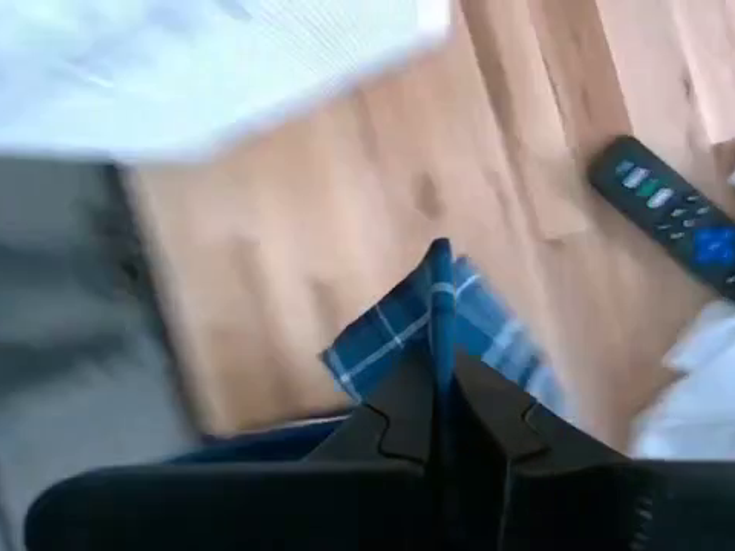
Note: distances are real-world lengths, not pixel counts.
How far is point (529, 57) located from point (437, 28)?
6.7 cm

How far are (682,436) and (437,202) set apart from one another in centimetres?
23.7

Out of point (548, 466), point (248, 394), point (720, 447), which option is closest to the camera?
point (548, 466)

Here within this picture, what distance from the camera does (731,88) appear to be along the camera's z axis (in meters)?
0.311

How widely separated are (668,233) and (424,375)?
309mm

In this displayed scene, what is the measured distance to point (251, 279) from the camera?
0.415 m

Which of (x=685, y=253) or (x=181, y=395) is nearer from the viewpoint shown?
(x=685, y=253)

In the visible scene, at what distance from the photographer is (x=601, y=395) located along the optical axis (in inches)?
13.91

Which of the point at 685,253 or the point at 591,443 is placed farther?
the point at 685,253

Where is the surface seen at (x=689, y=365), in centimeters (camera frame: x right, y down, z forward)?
(22.0, 6.1, 32.6)

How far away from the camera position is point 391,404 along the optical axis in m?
0.072

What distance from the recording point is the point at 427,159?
366 millimetres

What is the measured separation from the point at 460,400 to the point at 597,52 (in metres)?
0.336

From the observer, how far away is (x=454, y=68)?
0.354 m

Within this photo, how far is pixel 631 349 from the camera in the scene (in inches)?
13.56

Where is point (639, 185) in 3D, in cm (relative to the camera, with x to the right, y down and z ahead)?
(18.2, -6.0, 32.1)

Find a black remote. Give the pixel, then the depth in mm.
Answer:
[682, 215], 317 mm

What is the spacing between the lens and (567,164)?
1.121 feet
